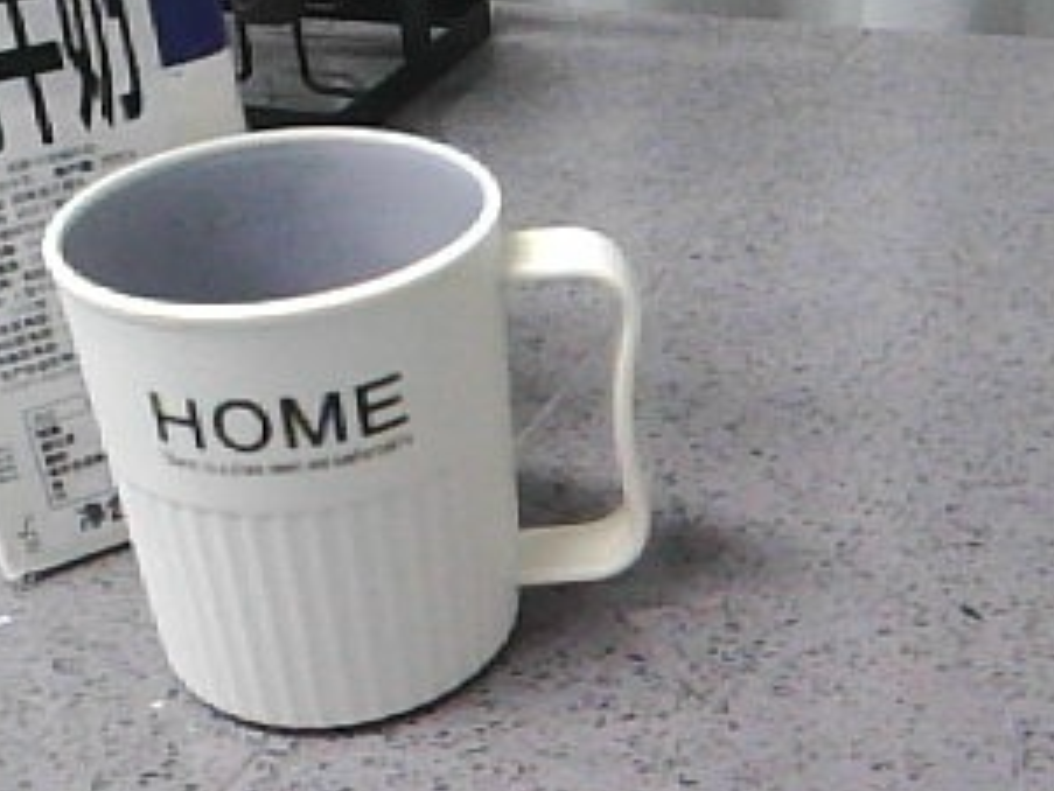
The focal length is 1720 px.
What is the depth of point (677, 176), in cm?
56.8
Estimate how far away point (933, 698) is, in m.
0.34
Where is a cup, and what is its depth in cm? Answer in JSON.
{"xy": [372, 582], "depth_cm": 32.3}
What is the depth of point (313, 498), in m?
0.31
